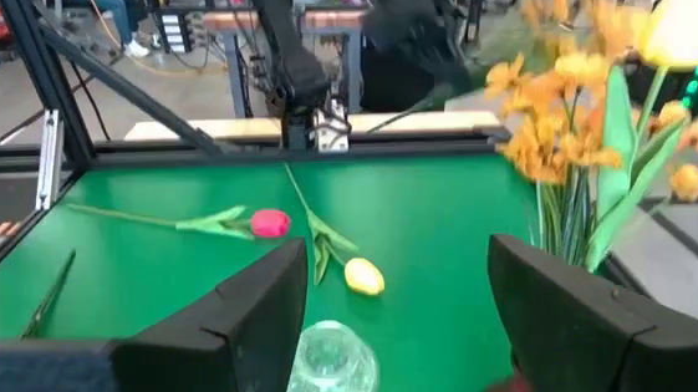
- what is distance of the point at (x=72, y=60) to the camera
- approx. 597 millimeters
- what is distance of the point at (x=10, y=30) to the camera
- approx. 563 millimeters
- what is distance of the point at (x=161, y=248) to the camera
- approx. 531 millimeters
- what is distance of the point at (x=261, y=29) to the camera
- approx. 609 millimeters
- what is distance of the point at (x=382, y=290) to the camera
- approx. 463 millimeters
- what is distance of the point at (x=59, y=50) to the camera
- approx. 586 millimeters
- How far does the camera sit from the point at (x=427, y=269)?
- approx. 491 millimeters
